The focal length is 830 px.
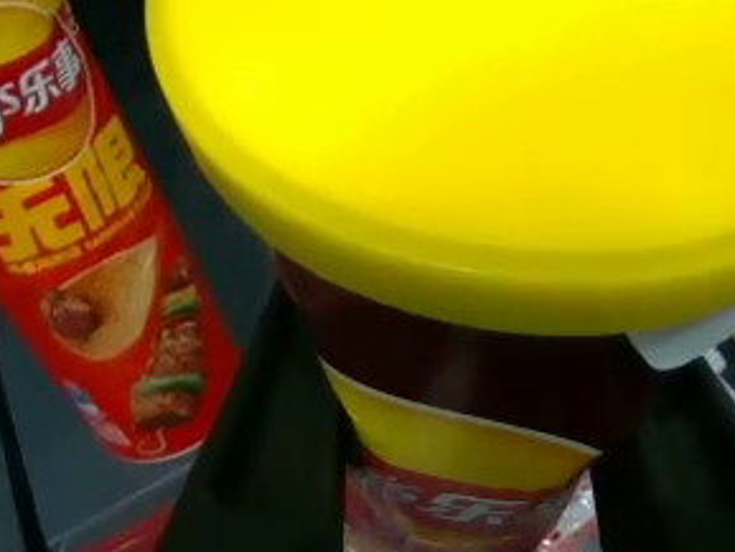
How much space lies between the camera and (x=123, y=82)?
1.698ft

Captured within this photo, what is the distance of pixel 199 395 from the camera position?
0.298 metres

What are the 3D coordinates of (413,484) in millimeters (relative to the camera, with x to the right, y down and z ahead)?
(5, 23, 91)

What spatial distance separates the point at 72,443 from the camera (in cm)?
34.0

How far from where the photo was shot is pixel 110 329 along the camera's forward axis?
0.857 ft

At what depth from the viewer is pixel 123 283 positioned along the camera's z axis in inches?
9.98

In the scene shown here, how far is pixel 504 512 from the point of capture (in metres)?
0.096

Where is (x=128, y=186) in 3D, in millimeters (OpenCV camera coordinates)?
(-68, -26, 243)

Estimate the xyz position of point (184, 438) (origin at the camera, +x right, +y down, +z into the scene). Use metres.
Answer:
(-0.066, 0.059, 0.306)

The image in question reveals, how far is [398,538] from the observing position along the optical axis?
108 mm

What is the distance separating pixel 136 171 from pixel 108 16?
0.301m

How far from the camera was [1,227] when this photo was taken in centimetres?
22.8

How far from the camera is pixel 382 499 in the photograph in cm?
9.9
